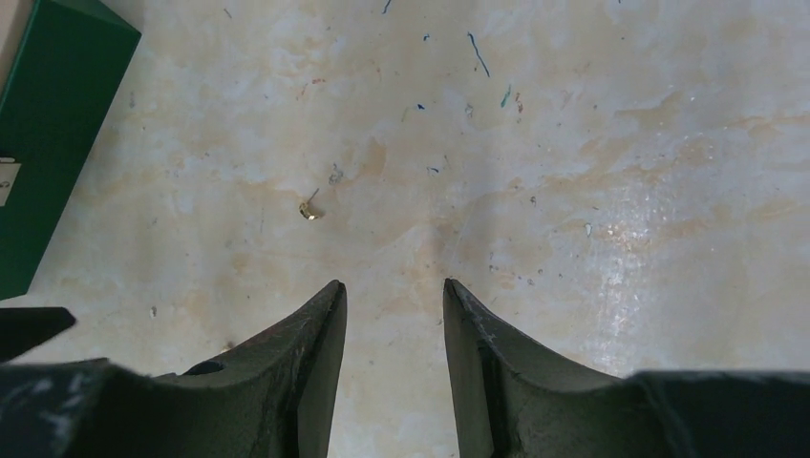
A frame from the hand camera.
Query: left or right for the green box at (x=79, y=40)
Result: Left.
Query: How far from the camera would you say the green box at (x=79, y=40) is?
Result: Roughly 9.2 inches.
